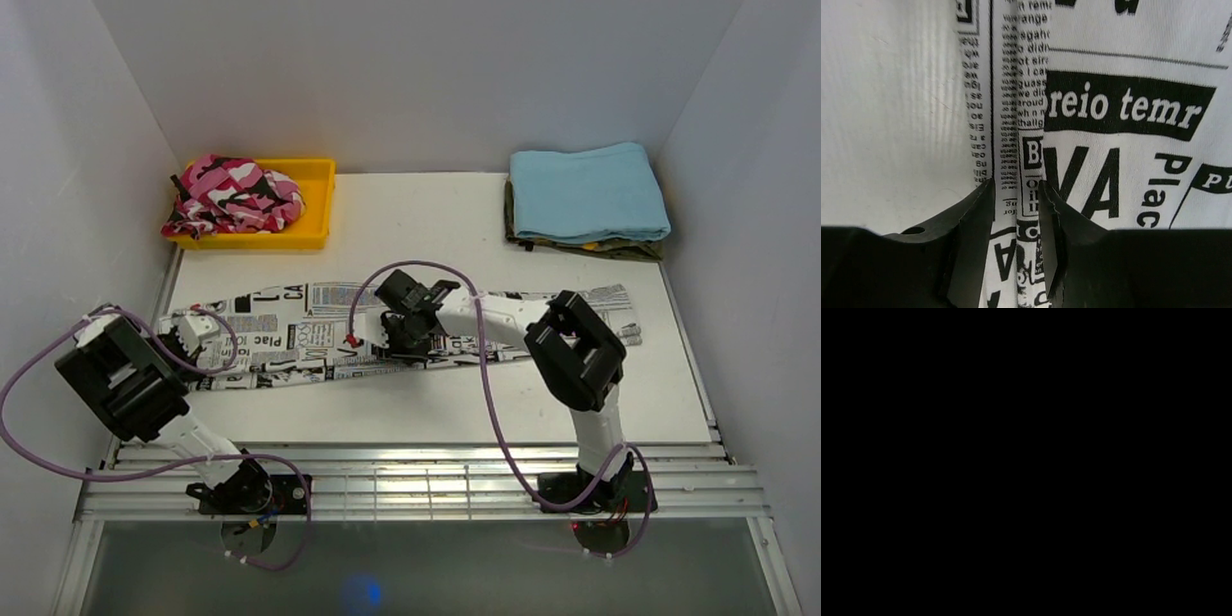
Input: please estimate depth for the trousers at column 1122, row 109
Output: about 139 mm
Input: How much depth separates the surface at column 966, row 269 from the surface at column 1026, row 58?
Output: about 36 mm
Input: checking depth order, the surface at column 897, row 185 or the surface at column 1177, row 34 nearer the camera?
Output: the surface at column 1177, row 34
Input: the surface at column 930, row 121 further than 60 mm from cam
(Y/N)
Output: Y
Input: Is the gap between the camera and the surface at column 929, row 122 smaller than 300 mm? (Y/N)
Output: Y
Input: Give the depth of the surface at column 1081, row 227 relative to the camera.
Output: about 78 mm
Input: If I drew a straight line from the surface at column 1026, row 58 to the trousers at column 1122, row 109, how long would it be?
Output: about 61 mm
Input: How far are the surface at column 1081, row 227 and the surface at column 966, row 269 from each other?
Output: about 40 mm
